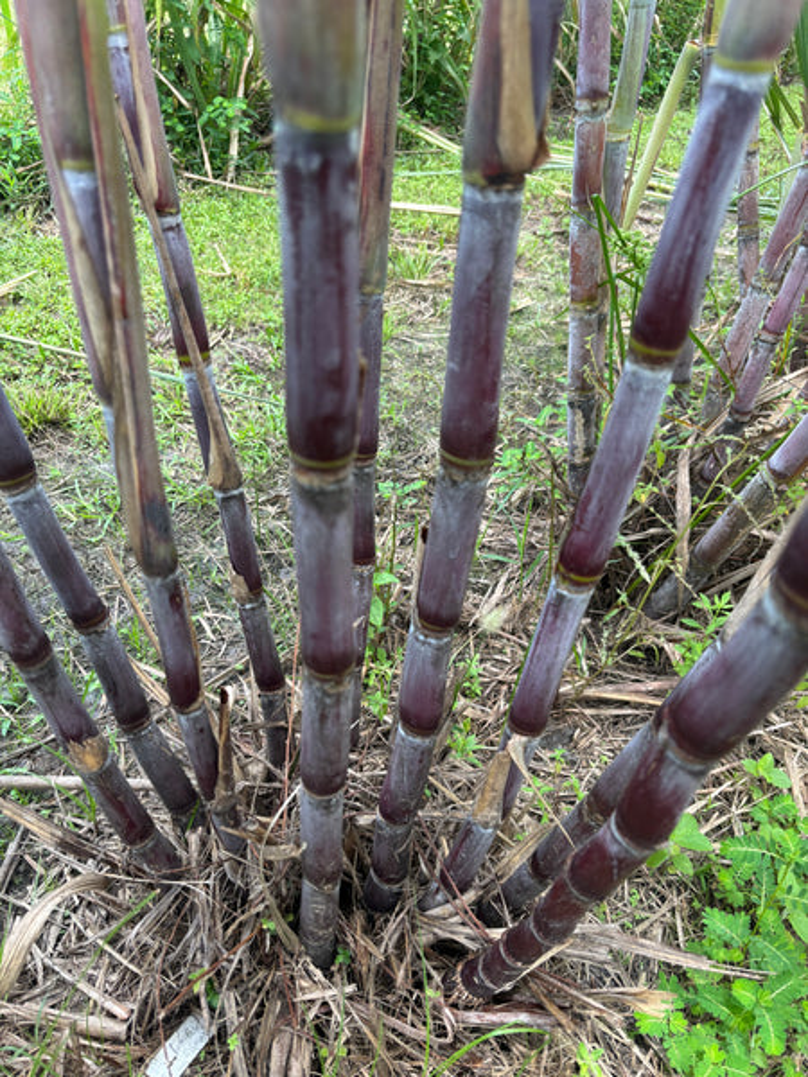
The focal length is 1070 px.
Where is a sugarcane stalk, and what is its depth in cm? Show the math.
Location: (573, 828)
Edge pixels: (507, 907), (650, 724)
Size in pixels = √((650 − 507)² + (907 − 724)²) = 232 px
Physical size ≈ 19.0 cm
Depth = focal length × physical size ÷ size in pixels = 1070 × 19.0 ÷ 232 = 87.6 cm
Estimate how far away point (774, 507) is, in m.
1.207
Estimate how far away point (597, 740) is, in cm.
120.6
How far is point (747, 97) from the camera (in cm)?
59.4
